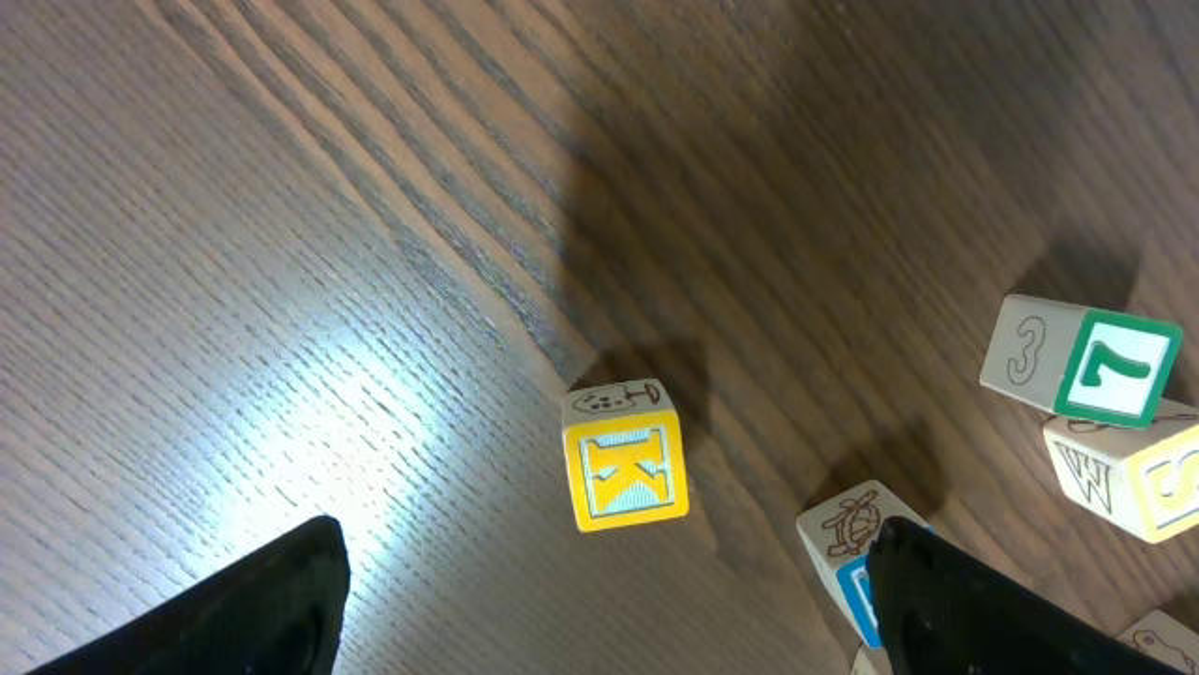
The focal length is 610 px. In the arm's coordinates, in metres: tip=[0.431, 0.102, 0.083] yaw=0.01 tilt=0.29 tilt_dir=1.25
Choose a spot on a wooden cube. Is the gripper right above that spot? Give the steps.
Wooden cube: at (622, 437)
Going straight down, the gripper lands at: (577, 430)
Gap right in the picture: about 0.011 m
Gap up in the picture: about -0.002 m
Picture right, in the arm's axes = (cos(yaw), sin(yaw)) = (cos(0.01), sin(0.01)) = (1.000, 0.010)
Picture up, in the arm's axes = (-sin(yaw), cos(yaw)) = (-0.010, 1.000)
Move = gap right * picture right + gap up * picture up = 0.011 * (1.000, 0.010) + (-0.002) * (-0.010, 1.000) = (0.011, -0.002) m
Target = tip + move = (0.431, 0.102) + (0.011, -0.002) = (0.442, 0.100) m
Distance to move = sqrt(0.011^2 + (-0.002)^2) = 0.011 m
Lined up (within 0.02 m)? 0.011 < 0.02, so yes
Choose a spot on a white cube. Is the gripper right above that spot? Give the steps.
White cube: at (838, 525)
Going straight down, the gripper lands at: (577, 430)
Gap right in the picture: about 0.080 m
Gap up in the picture: about -0.038 m
Picture right, in the arm's axes = (cos(yaw), sin(yaw)) = (cos(0.01), sin(0.01)) = (1.000, 0.010)
Picture up, in the arm's axes = (-sin(yaw), cos(yaw)) = (-0.010, 1.000)
Move = gap right * picture right + gap up * picture up = 0.080 * (1.000, 0.010) + (-0.038) * (-0.010, 1.000) = (0.080, -0.037) m
Target = tip + move = (0.431, 0.102) + (0.080, -0.037) = (0.511, 0.065) m
Distance to move = sqrt(0.080^2 + (-0.037)^2) = 0.088 m
Lined up (within 0.02 m)? 0.088 >= 0.02, so no
